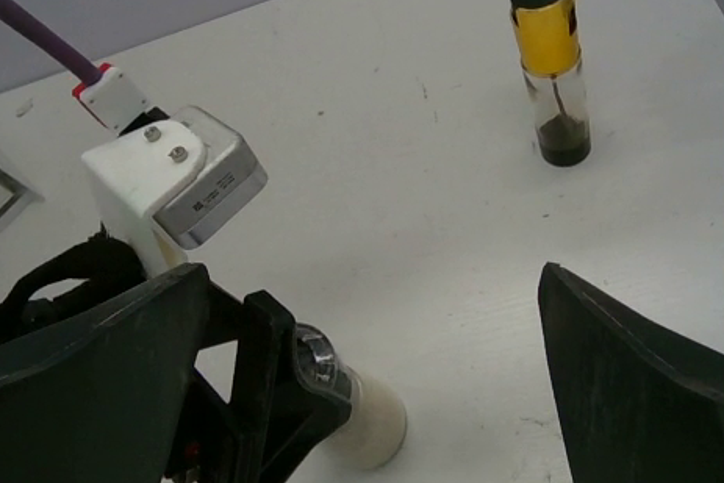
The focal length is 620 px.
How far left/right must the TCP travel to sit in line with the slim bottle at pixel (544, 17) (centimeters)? right 9.6cm
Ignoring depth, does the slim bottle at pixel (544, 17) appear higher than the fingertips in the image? yes
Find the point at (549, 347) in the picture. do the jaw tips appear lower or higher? higher
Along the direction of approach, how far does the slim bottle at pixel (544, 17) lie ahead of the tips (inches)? 10.0in
